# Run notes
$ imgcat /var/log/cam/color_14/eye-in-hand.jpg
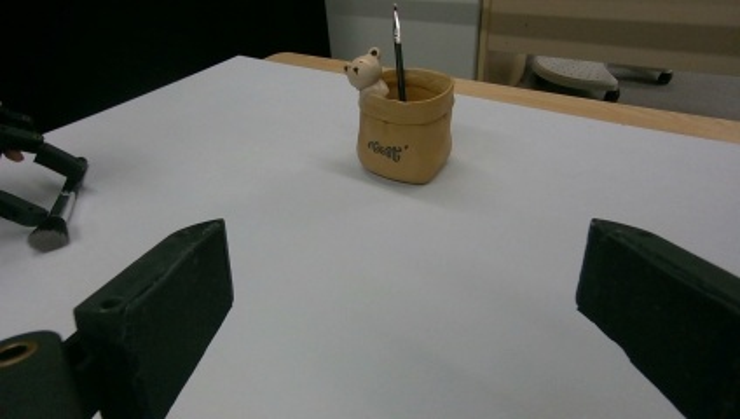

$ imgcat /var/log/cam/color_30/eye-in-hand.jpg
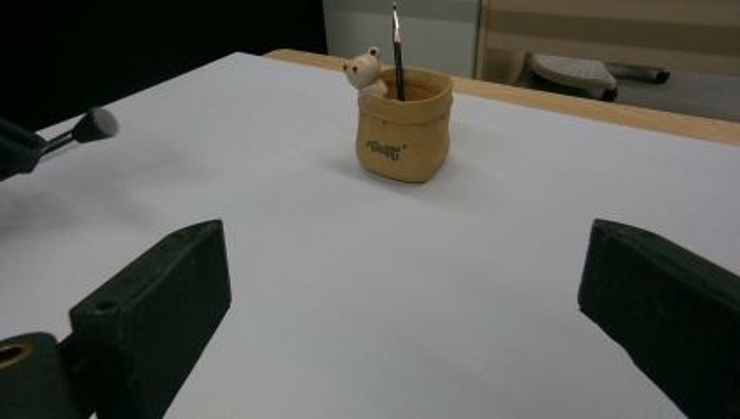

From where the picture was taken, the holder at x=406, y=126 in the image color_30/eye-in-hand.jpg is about 295 mm away.
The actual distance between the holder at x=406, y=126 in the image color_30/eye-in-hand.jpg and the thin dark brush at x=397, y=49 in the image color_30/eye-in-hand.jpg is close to 83 mm.
